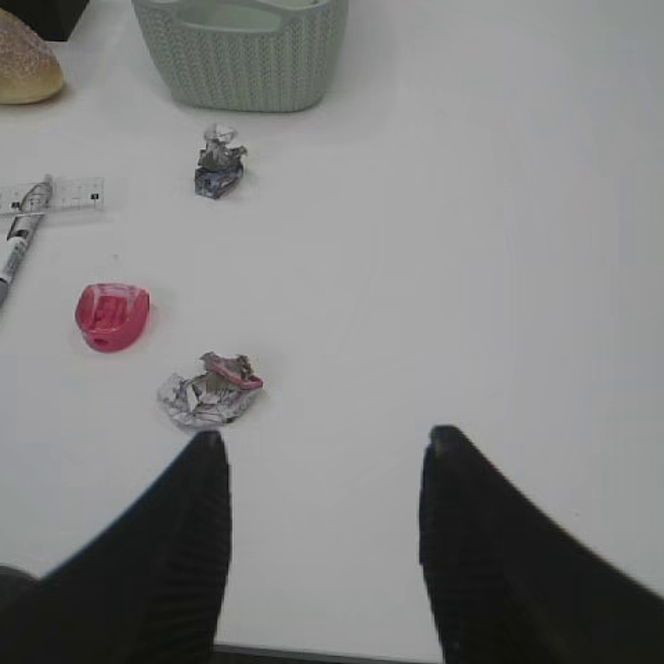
Operator: Which side of the pink sharpener do I nudge, right or left, so it ends up closer to the middle of the image?
Robot: left
Operator: In normalised coordinates running from -1 at the right edge to +1 at the left edge, is the pink sharpener's horizontal coordinate positive or negative?
Robot: positive
